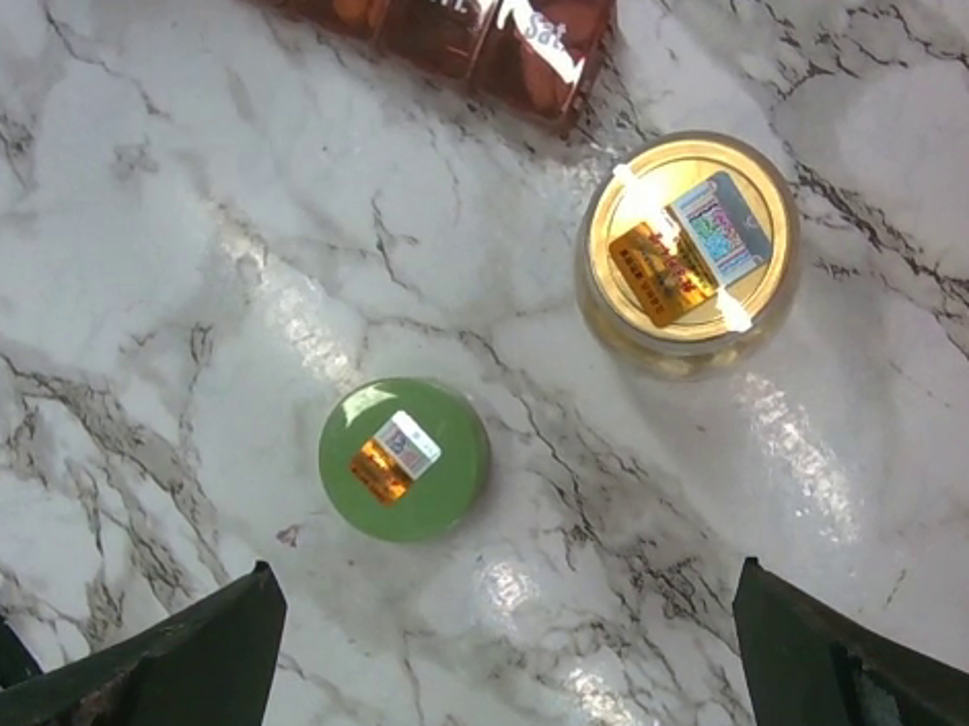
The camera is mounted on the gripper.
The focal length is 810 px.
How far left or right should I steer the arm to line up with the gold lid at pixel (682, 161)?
Right by 0.032 metres
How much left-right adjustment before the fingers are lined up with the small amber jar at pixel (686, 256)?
Right by 0.033 metres
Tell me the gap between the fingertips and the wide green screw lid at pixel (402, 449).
~0.101 metres
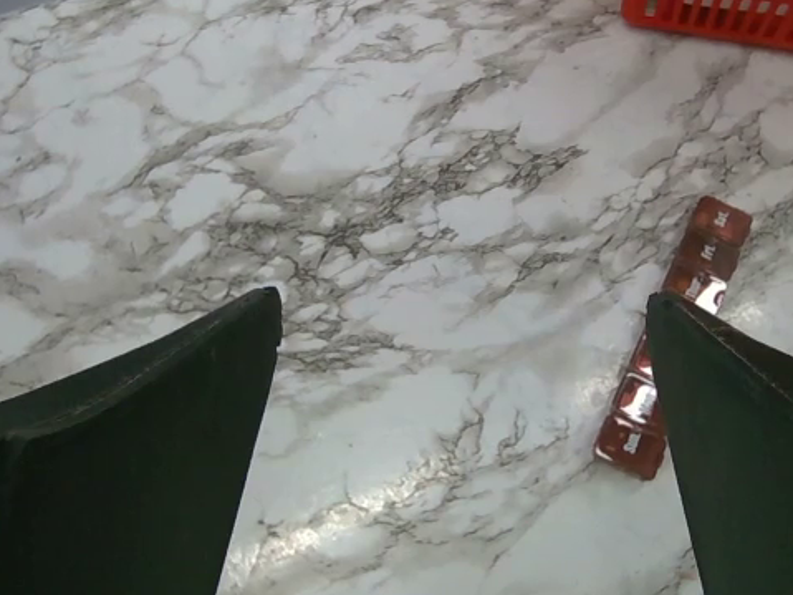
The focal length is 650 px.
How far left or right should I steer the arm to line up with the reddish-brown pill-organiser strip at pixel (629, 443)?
Right by 0.091 metres
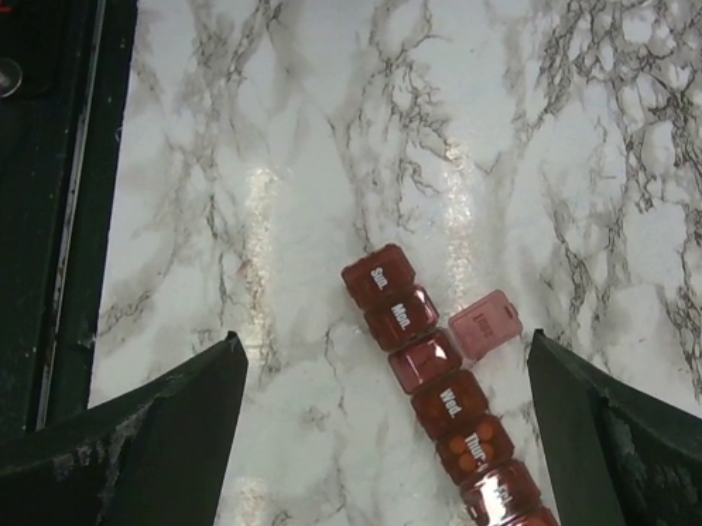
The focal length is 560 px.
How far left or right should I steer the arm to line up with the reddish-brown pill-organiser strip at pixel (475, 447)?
Right by 0.044 metres
